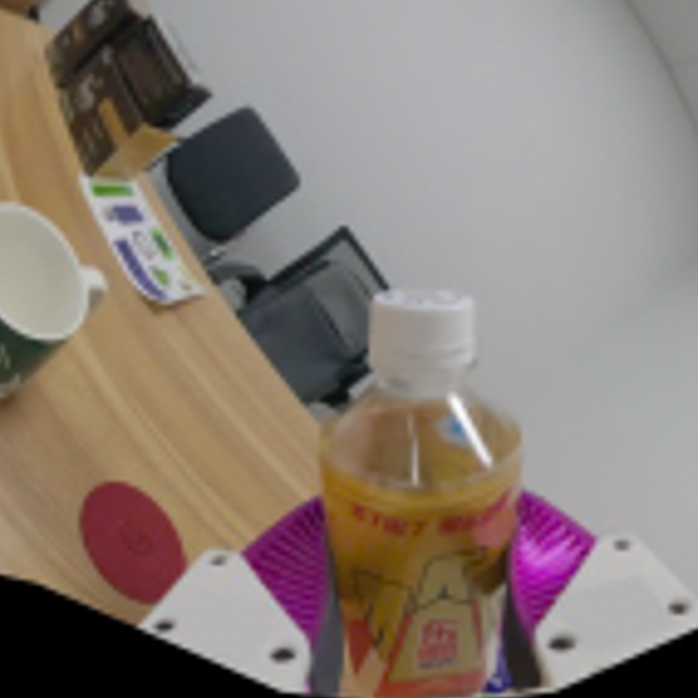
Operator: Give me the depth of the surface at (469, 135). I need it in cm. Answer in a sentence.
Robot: The surface at (469, 135) is at a depth of 142.1 centimetres.
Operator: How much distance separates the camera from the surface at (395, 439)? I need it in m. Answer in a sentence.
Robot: The surface at (395, 439) lies at roughly 0.098 metres from the camera.
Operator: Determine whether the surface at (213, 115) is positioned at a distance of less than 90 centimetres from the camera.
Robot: no
